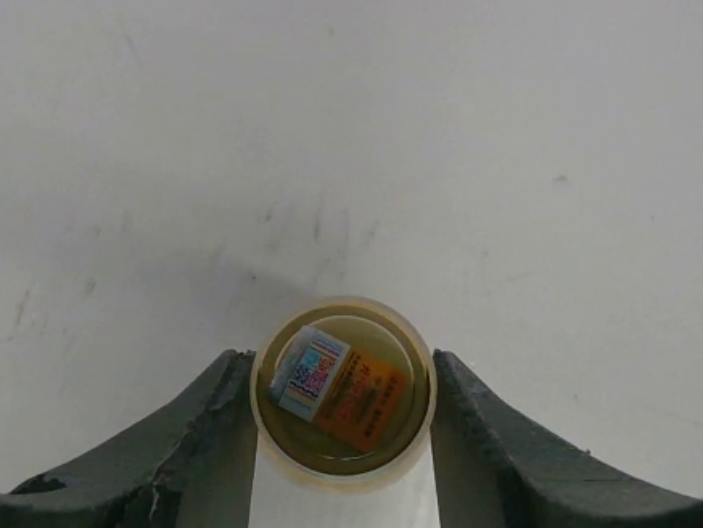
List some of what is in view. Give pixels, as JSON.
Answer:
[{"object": "small clear jar", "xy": [343, 388]}]

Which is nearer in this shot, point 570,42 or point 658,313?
point 658,313

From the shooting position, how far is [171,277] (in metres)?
0.234

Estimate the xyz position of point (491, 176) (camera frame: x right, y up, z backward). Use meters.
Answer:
(0.056, 0.035, -0.254)

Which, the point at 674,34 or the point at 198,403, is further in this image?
the point at 674,34

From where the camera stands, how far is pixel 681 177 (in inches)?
10.28

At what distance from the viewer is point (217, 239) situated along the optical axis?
0.239 metres

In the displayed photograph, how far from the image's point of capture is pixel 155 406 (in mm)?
223

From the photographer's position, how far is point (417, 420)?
5.23 inches

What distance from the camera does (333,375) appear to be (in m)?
0.133

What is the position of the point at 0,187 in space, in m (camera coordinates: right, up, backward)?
(-0.132, 0.029, -0.236)

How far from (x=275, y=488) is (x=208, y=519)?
0.136 m

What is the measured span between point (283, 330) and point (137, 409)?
0.366 feet

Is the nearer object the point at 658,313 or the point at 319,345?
the point at 319,345

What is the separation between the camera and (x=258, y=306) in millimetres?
234

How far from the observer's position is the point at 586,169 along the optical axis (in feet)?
0.848

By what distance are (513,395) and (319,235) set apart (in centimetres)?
9.5

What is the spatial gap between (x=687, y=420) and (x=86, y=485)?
23.4 cm
